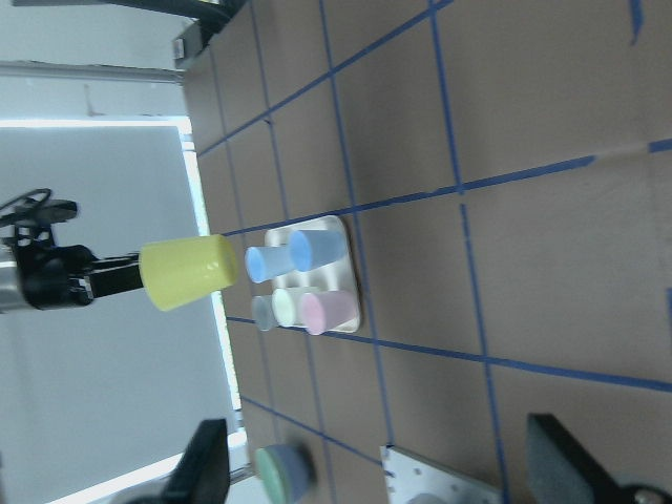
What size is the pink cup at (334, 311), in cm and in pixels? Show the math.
True span: about 10.1 cm
Endpoints: (302, 314), (357, 309)
Apparent span = sqrt((357 - 302)^2 + (314 - 309)^2) = 55 px
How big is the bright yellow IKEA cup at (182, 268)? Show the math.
True span: about 11.5 cm
Endpoints: (143, 281), (233, 252)
Apparent span = sqrt((233 - 143)^2 + (281 - 252)^2) = 95 px
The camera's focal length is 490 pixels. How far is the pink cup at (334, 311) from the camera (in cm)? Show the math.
Depth = focal length * true span / apparent span = 490 * 10.1 / 55 = 90.0 cm
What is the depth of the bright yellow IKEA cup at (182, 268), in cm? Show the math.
Depth = focal length * true span / apparent span = 490 * 11.5 / 95 = 59.3 cm
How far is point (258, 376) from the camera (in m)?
1.319
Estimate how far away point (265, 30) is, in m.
1.010
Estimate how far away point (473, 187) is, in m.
0.645
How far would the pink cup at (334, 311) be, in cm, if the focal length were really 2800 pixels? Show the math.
Depth = focal length * true span / apparent span = 2800 * 10.1 / 55 = 514.2 cm
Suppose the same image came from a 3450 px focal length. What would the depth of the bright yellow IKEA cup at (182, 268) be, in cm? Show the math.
Depth = focal length * true span / apparent span = 3450 * 11.5 / 95 = 417.6 cm
